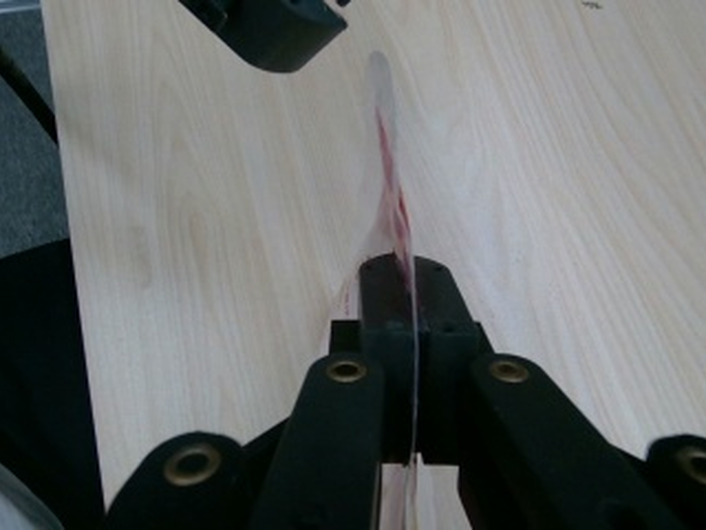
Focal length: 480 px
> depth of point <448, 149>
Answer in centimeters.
Around 30.9 cm.
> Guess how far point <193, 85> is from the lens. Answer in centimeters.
That's 31.1 cm.
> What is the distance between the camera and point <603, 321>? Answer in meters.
I'd estimate 0.282 m.
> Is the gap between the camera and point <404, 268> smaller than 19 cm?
yes
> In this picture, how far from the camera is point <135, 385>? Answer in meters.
Looks like 0.258 m.
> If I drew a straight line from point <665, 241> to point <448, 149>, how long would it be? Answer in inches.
It's about 5.8 in.
